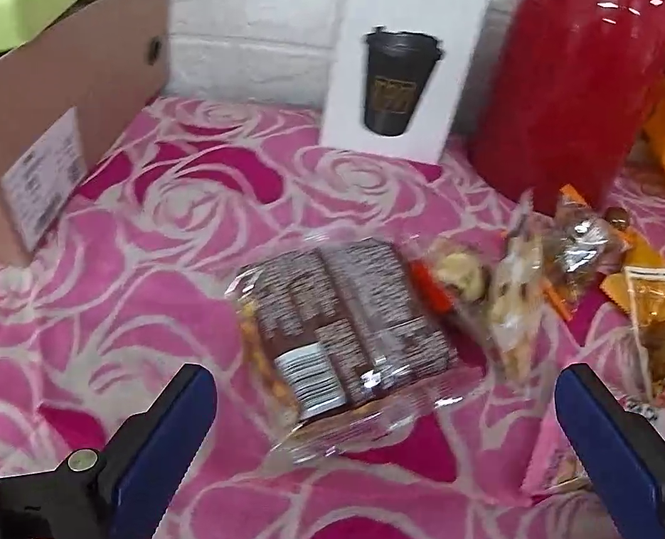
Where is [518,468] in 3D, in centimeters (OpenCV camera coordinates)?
(8.6, 9.7, 18.1)

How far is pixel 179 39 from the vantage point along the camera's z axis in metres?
0.362

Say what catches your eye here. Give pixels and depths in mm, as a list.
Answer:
- brown-labelled packet (342, 341): 186 mm
- rose-patterned cloth (29, 370): 181 mm

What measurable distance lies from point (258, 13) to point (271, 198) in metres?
0.198

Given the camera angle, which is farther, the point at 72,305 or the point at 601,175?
the point at 601,175

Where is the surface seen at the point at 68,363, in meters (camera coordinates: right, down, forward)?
(-0.134, 0.049, 0.188)

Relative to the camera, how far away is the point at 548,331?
0.768 feet

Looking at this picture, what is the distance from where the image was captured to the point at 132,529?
0.065 metres

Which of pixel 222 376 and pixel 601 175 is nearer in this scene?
pixel 222 376

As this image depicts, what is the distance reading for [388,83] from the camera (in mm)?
289

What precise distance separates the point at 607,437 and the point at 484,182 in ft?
0.960

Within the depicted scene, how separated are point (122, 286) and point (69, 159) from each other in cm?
10.4

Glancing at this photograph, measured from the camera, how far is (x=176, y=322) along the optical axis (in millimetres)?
213

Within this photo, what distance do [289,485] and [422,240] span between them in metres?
0.164

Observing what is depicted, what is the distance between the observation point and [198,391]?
0.102 meters

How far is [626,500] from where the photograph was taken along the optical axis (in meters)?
0.062

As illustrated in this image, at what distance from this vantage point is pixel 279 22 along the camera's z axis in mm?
348

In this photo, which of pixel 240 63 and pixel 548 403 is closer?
pixel 548 403
